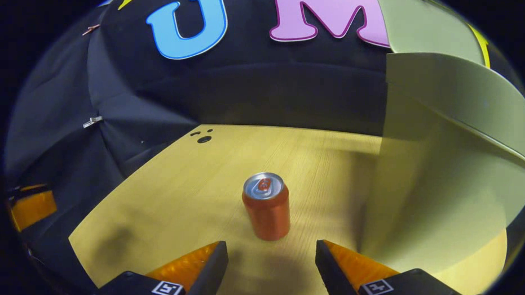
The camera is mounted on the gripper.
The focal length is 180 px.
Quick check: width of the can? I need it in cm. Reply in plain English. The width of the can is 5.9 cm.
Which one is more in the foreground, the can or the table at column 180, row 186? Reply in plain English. Of the table and the can, the one nearer the lens is the can.
